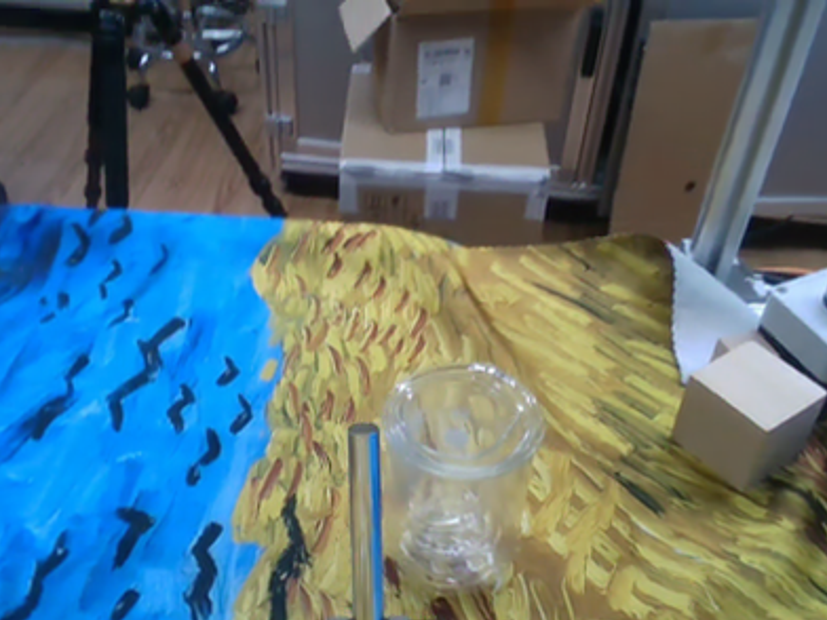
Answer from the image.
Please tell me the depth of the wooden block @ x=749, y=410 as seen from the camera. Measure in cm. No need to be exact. Close to 57 centimeters.
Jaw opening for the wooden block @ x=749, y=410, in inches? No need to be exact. 3 inches
